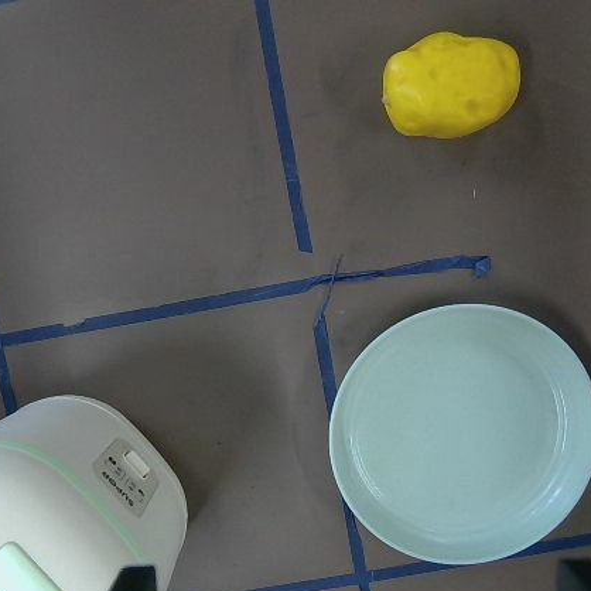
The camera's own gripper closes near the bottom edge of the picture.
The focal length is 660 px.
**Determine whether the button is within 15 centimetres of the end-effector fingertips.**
no

